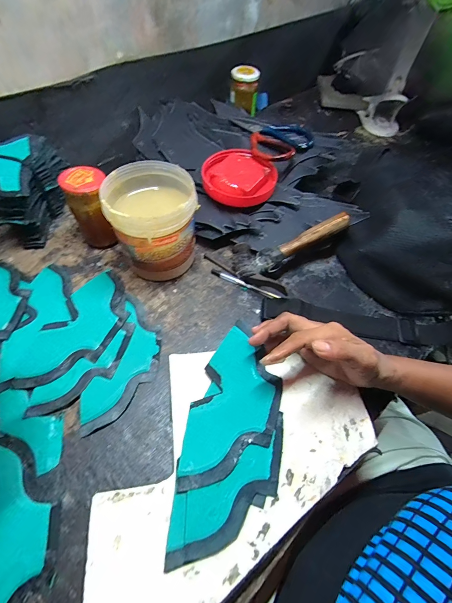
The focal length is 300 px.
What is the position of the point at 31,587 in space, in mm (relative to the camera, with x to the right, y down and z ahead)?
(-171, 252, 260)

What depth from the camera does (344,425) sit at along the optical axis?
1.085 feet

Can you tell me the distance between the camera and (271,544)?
26.9 cm

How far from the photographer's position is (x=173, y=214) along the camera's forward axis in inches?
14.08

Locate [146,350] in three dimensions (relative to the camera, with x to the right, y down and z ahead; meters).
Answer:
(-0.105, 0.065, 0.388)

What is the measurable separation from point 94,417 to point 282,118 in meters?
0.782

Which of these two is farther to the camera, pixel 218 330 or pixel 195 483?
pixel 218 330

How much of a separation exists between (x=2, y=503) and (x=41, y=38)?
0.610 m

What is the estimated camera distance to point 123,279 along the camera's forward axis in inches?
17.96

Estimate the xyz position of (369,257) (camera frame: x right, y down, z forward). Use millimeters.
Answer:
(214, -65, 441)

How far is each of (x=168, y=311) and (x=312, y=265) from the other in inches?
9.66

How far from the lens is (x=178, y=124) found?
0.577 metres

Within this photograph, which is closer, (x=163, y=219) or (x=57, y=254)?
(x=163, y=219)

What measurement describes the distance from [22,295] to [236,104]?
597 mm

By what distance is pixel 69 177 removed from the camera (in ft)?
1.331

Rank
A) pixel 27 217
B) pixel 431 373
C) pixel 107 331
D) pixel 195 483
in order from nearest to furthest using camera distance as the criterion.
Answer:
pixel 195 483 < pixel 431 373 < pixel 107 331 < pixel 27 217

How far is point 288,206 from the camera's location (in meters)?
0.493

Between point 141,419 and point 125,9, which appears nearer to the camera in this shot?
point 141,419

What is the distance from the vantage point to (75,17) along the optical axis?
1.487 feet

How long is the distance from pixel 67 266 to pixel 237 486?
1.293 feet

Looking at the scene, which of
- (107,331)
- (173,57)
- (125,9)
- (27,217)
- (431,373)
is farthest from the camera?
(173,57)

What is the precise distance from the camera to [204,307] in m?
0.436

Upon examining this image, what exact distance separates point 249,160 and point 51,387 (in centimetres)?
44.9
